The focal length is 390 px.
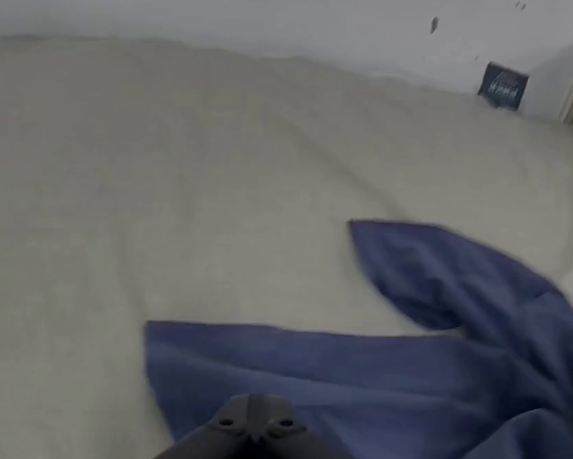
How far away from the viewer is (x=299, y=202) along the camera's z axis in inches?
17.01

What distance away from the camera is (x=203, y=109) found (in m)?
0.582

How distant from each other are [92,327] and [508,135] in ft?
3.017

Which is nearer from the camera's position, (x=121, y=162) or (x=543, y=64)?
(x=121, y=162)

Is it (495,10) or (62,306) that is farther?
(495,10)

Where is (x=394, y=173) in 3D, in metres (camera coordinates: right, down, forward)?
(0.151, -0.078, 0.530)

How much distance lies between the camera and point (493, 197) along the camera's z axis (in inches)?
21.35

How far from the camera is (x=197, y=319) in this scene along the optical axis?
291 millimetres

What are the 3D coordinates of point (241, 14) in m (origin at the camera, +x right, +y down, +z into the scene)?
(-0.114, -0.581, 0.955)

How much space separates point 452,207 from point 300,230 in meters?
0.228

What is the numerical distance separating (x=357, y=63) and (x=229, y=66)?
1.460 feet

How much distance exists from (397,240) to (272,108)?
0.355 meters

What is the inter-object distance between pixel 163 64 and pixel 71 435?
730 millimetres

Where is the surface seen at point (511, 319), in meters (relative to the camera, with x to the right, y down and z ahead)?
(0.205, 0.080, 0.314)

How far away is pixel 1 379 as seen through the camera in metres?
0.212

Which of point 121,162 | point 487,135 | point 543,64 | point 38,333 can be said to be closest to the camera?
point 38,333

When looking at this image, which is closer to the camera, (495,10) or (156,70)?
(156,70)

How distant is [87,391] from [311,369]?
15.7 cm

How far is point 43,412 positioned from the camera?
205 millimetres

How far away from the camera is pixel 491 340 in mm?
306

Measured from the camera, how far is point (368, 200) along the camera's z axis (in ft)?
1.509

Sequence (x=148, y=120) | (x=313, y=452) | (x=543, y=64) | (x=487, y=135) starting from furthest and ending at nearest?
(x=543, y=64) > (x=487, y=135) > (x=148, y=120) > (x=313, y=452)

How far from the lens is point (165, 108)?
0.566m
